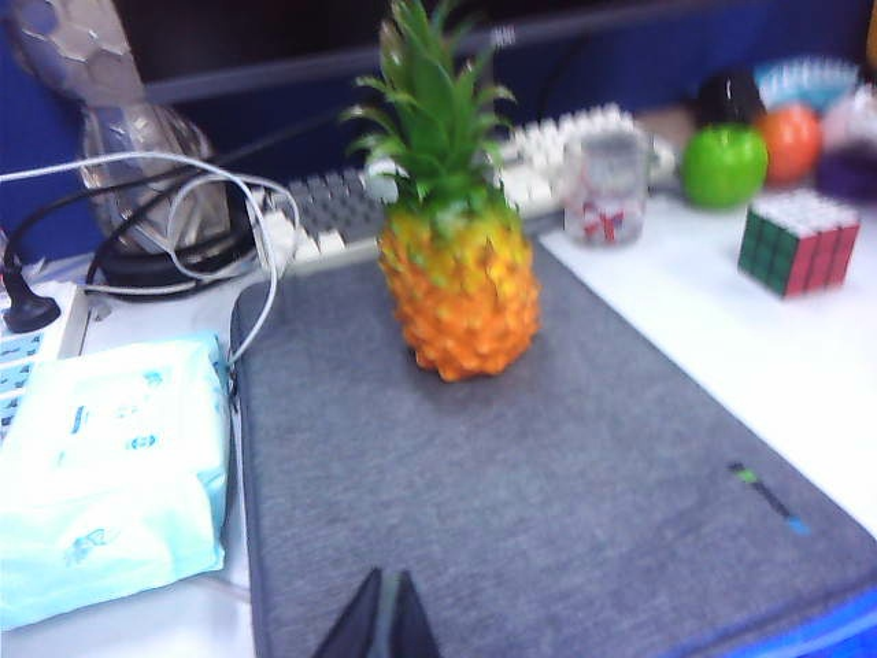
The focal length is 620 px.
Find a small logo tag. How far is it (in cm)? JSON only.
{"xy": [768, 498], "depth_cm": 30.4}
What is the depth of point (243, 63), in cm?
50.4
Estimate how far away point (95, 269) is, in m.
0.58
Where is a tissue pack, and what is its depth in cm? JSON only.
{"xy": [103, 473], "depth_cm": 32.2}
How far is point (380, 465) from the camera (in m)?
0.35
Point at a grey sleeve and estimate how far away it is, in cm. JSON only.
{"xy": [548, 480], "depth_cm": 32.9}
